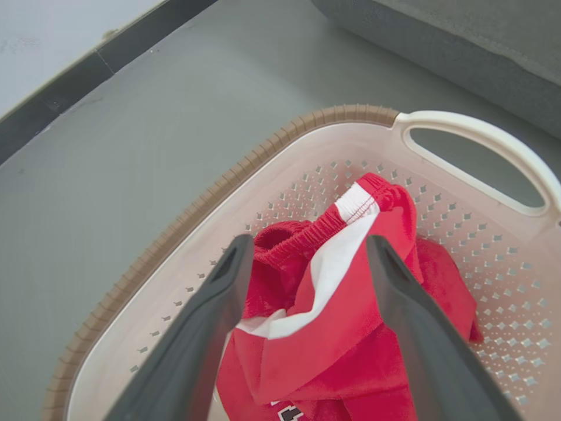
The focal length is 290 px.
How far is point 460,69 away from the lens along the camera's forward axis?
0.992 ft

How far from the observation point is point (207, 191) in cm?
18.9

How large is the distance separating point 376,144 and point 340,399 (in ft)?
0.599

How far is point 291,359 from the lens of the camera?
0.166 metres

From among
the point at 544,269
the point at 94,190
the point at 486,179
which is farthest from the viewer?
the point at 94,190

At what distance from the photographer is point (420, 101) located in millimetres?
385

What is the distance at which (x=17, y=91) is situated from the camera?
448 mm

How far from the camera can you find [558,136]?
273 millimetres

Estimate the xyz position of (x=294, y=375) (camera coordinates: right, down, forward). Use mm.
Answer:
(9, 105, 176)

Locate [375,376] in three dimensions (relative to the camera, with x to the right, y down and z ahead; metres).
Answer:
(0.062, 0.110, 0.175)

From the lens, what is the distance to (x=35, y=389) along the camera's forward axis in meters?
0.321

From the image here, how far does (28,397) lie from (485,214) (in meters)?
0.488

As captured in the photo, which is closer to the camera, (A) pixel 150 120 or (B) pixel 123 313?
(B) pixel 123 313

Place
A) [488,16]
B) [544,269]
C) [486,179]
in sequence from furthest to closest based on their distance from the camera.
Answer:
[486,179], [488,16], [544,269]

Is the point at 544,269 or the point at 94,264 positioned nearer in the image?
the point at 544,269

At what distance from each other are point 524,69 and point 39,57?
2.033 ft

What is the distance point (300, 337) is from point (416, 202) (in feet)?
0.490

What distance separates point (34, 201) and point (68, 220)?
0.074 metres

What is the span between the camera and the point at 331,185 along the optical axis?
256 millimetres

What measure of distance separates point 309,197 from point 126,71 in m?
0.446

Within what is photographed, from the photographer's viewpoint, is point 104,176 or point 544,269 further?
point 104,176

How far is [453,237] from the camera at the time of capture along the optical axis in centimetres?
22.3

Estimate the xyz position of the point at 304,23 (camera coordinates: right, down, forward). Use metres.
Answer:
(0.042, -0.323, 0.494)
